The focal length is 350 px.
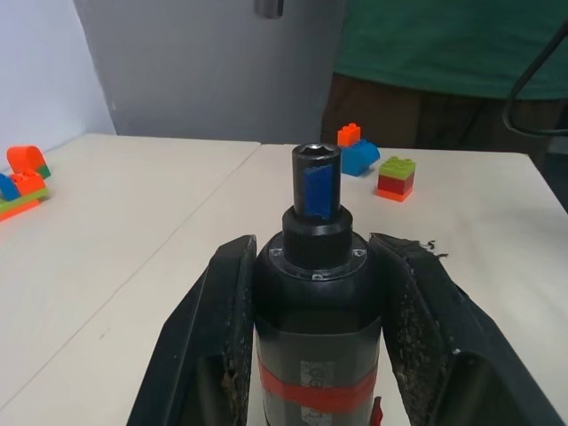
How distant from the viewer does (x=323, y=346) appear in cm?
8.1

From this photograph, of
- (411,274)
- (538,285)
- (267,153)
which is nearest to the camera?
(411,274)

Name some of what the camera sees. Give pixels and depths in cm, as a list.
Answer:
- green shirt (448, 45): 49.2 cm
- screwdriver (317, 294): 7.7 cm

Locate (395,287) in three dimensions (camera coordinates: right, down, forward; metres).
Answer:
(0.025, 0.016, 0.078)

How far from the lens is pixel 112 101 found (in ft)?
2.539

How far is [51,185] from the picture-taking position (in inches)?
20.04

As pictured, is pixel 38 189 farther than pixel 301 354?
Yes

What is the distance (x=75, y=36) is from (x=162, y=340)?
826 millimetres

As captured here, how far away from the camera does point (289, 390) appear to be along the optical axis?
91 millimetres

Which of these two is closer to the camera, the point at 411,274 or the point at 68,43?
the point at 411,274

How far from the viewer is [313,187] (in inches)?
2.95

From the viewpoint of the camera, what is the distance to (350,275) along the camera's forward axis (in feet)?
0.258

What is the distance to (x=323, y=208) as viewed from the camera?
77 millimetres

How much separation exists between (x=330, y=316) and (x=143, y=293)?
25.7 centimetres

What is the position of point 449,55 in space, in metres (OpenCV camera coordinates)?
(0.241, -0.234, 0.499)

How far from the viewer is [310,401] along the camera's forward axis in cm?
9.0

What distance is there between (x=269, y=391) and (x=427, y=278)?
57 millimetres

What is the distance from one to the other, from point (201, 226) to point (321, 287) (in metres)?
0.319
